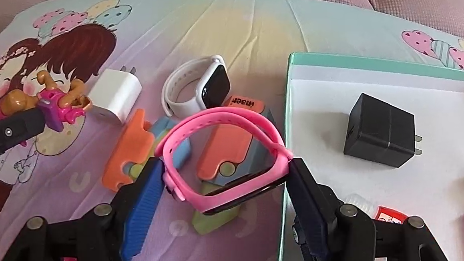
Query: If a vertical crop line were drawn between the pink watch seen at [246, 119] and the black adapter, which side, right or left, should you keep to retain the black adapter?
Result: right
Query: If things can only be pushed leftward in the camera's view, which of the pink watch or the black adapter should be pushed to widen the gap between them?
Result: the pink watch
